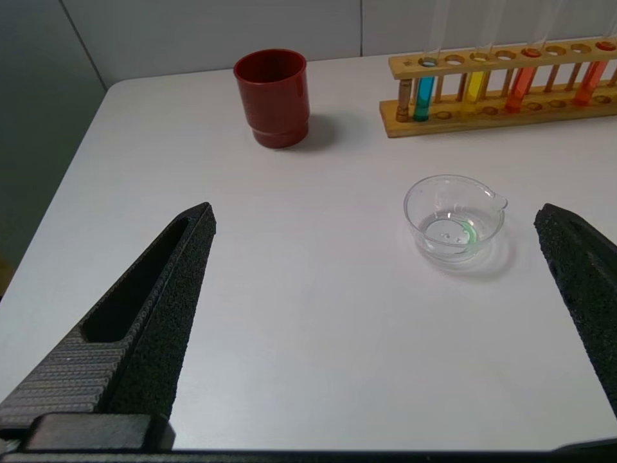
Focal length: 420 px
Query: I'm about to grab the red cup located at (274, 96). How wide is it?
Result: Approx. 7.4 centimeters
Query: Could you estimate how far the wooden rack located at (551, 83) is from the camera?
Result: Approx. 51.7 centimeters
Query: What would the red cup located at (274, 96) measure tip to tip?
Result: Approx. 11.5 centimeters
